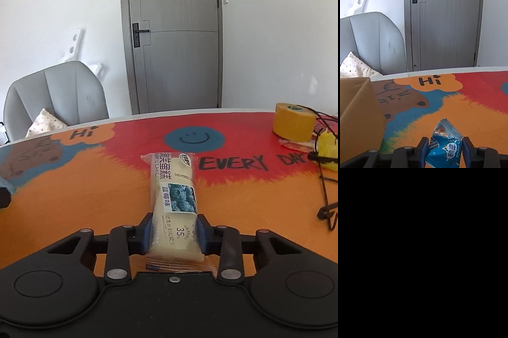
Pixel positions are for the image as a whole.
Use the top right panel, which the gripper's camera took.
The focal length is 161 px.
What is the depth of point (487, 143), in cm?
23.8
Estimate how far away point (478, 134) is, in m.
0.254
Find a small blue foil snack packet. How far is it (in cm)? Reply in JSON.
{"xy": [446, 150], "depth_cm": 12.5}
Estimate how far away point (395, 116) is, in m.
0.282
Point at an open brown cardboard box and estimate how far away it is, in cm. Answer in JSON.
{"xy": [347, 113], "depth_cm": 12.6}
